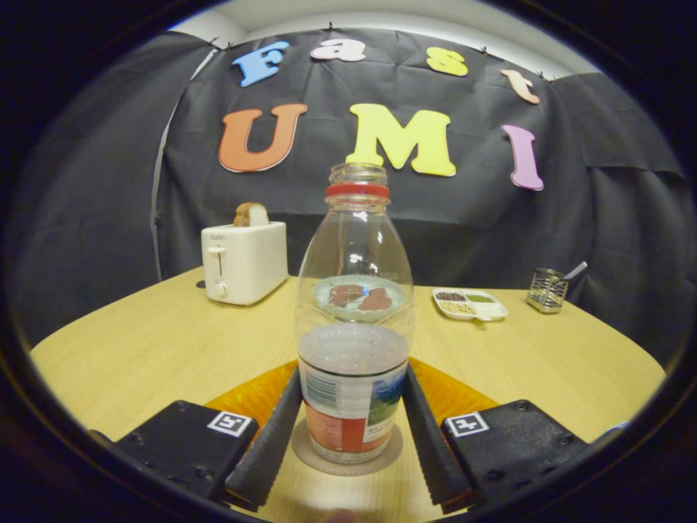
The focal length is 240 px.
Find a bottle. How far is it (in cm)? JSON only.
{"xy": [354, 300], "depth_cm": 9.8}
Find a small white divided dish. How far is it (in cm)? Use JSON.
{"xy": [486, 311], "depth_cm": 41.9}
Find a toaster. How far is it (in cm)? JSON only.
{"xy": [245, 251], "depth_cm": 38.6}
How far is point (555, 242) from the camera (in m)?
0.686
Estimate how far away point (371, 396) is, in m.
0.099
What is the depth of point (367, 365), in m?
0.097
